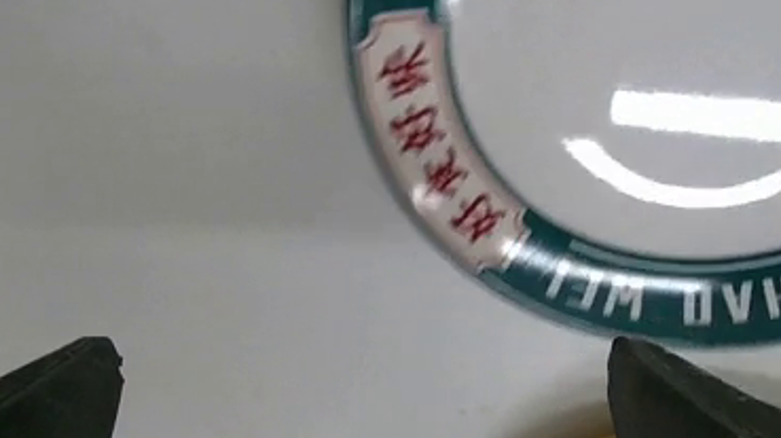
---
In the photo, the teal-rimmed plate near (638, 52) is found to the right of the gripper.
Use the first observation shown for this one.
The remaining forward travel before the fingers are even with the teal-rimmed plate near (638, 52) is 88mm.
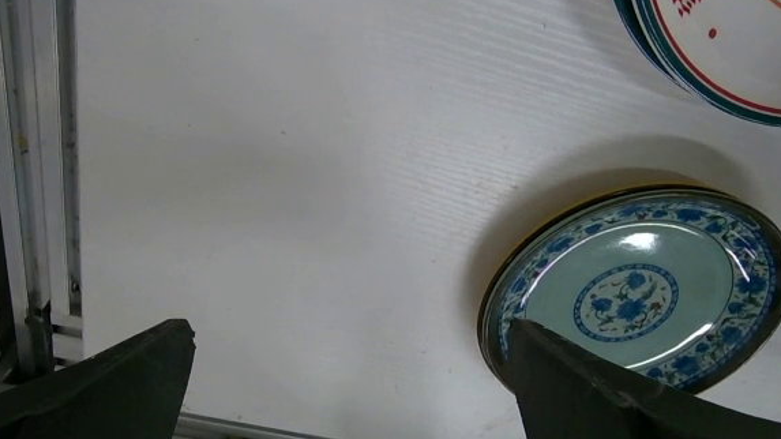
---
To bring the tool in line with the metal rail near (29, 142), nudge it left.
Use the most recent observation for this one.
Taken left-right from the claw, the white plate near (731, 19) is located 139mm to the right.
